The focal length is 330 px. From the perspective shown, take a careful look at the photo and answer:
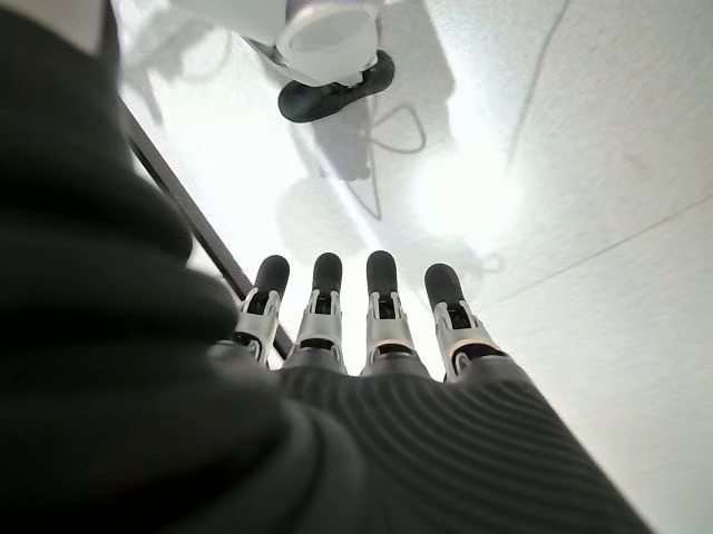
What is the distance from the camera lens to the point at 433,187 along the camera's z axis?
52.8 cm

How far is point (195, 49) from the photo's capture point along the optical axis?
1.814 ft

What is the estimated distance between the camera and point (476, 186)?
51.7 centimetres

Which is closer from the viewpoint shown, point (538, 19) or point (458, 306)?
point (458, 306)

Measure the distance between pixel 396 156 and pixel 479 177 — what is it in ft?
0.431

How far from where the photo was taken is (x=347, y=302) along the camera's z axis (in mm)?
606

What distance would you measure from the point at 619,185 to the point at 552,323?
226mm

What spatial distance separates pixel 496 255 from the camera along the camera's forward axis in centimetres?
53.4

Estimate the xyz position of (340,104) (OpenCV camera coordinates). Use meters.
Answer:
(0.017, -0.251, 0.508)

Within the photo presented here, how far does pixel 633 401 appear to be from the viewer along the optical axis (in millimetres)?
539

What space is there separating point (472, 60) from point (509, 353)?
46.3cm

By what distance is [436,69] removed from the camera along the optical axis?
48.9 cm

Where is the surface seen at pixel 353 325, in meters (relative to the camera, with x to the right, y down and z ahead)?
(0.046, 0.105, 0.614)

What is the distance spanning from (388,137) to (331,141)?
3.58 inches

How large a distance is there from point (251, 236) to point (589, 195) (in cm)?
54.2

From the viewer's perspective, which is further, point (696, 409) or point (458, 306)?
point (696, 409)

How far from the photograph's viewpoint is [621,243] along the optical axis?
494 millimetres

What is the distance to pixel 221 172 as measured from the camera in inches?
23.44

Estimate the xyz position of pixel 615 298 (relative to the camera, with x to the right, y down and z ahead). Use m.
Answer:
(0.442, 0.047, 0.512)

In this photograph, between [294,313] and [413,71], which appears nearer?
[413,71]

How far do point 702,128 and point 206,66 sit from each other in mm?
738
